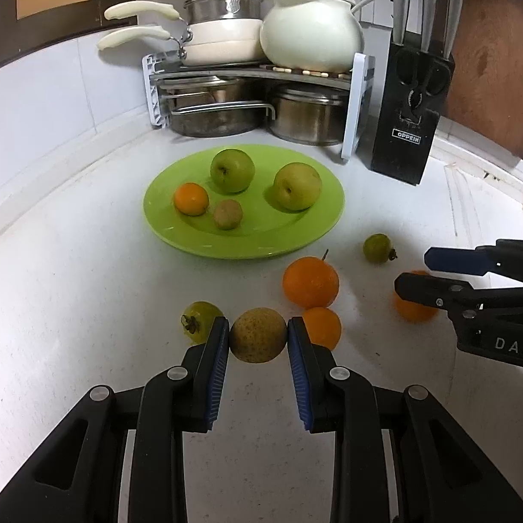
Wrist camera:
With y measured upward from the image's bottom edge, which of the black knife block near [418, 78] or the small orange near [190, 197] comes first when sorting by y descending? the black knife block
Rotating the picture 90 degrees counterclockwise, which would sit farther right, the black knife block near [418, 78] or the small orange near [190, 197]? the small orange
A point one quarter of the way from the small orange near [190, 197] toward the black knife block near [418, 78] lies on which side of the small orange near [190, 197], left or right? right
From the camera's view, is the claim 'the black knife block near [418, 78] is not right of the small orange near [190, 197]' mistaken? yes
